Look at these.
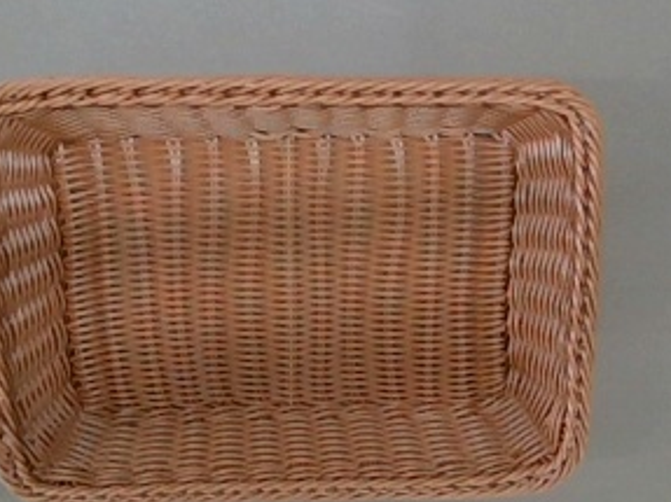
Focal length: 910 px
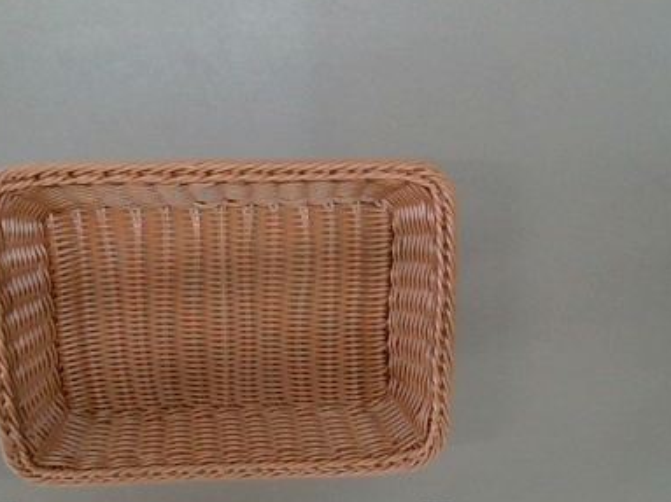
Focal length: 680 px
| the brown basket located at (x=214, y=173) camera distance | 47.1 centimetres |
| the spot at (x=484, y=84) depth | 54.9 centimetres |
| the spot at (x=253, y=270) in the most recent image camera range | 54.3 centimetres |
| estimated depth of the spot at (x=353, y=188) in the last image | 52.1 centimetres |
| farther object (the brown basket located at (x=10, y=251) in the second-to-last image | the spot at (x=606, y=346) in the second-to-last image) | the spot at (x=606, y=346) in the second-to-last image |
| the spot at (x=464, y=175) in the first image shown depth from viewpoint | 54.6 centimetres |
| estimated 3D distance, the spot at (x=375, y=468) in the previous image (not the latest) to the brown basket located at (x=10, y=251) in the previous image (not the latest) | 24.4 centimetres |
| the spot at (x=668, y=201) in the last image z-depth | 59.3 centimetres |
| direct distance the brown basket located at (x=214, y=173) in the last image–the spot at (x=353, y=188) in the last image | 10.9 centimetres |
